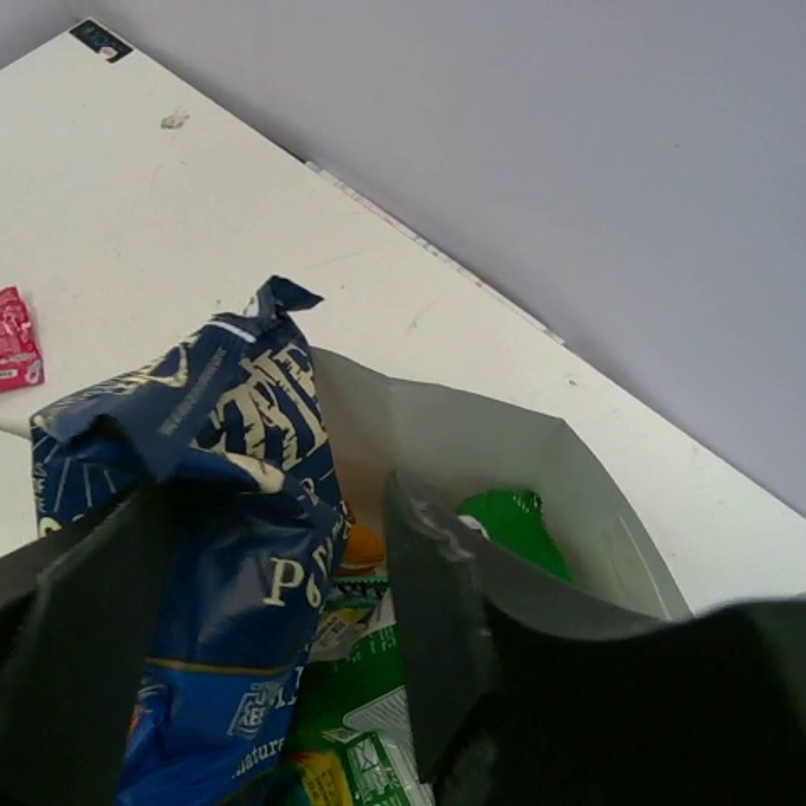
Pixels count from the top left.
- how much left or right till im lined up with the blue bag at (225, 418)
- 1.3 centimeters left.
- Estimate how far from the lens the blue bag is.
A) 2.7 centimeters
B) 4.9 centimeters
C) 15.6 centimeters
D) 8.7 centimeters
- C
